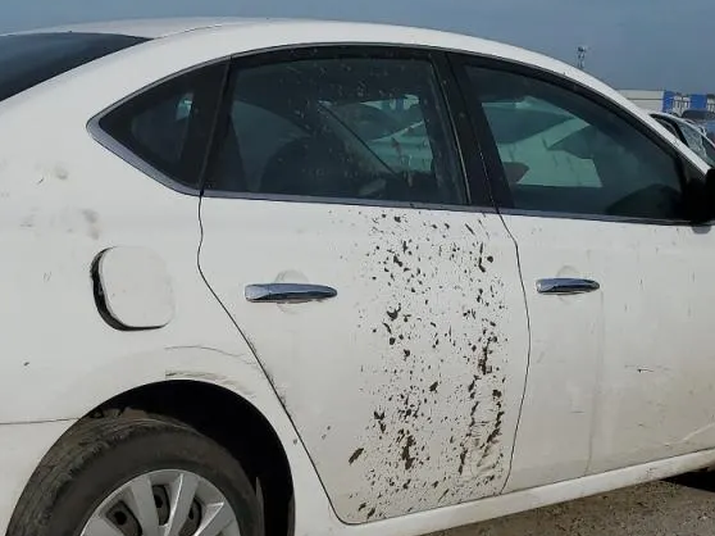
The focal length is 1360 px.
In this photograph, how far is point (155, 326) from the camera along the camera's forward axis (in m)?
2.98

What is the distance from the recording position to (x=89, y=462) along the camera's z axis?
2.88 m

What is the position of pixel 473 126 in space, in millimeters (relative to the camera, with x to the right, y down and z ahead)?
(321, -397, 3949)

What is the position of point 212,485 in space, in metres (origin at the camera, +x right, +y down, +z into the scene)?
(-0.34, 0.51, 3.14)

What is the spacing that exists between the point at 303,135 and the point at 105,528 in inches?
46.1

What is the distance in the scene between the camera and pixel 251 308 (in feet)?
10.4

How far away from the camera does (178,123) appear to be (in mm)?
3260

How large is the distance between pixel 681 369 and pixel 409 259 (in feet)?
4.10

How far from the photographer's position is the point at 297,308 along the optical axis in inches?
129

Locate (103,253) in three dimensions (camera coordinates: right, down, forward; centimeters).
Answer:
(-55, -3, 292)

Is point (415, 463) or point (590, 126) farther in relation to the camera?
point (590, 126)

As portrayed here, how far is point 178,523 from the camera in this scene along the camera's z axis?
308cm

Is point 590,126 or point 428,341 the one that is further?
point 590,126

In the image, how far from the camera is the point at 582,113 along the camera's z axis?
4428mm

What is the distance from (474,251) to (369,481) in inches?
27.1

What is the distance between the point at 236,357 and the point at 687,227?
75.7 inches

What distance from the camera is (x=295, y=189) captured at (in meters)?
3.44

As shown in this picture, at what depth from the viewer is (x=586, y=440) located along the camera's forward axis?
4.12m

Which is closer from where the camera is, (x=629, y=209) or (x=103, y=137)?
(x=103, y=137)

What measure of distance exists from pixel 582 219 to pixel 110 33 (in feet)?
4.88

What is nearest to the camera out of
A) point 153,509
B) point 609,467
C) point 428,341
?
point 153,509

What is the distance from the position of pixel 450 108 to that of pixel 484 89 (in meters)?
0.18

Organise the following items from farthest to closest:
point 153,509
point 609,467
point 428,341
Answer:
1. point 609,467
2. point 428,341
3. point 153,509
